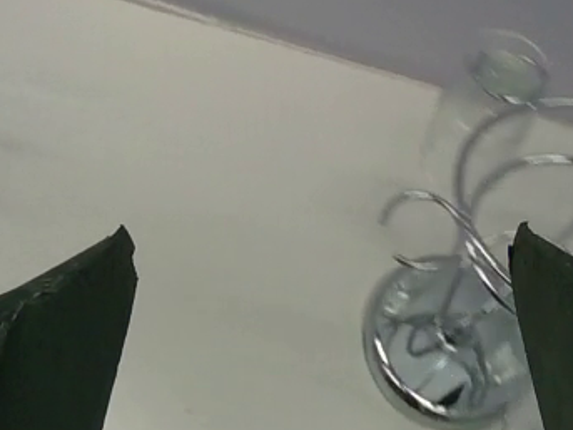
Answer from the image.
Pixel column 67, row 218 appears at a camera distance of 0.598 m.
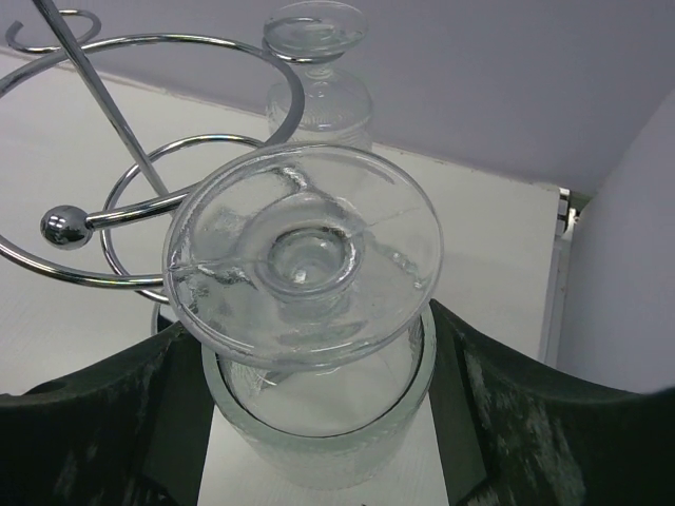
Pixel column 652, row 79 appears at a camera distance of 0.340 m.
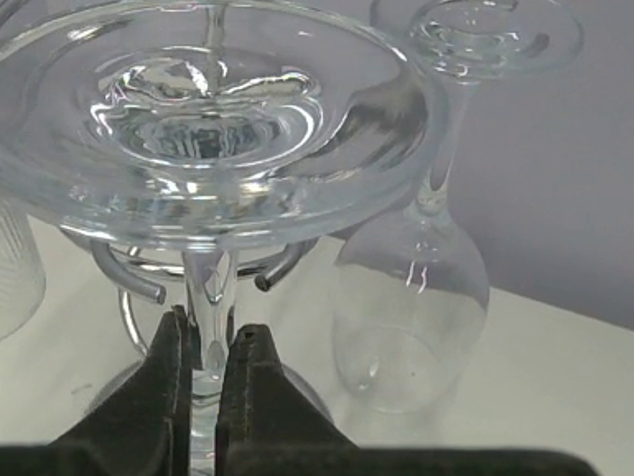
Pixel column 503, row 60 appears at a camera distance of 0.213 m.
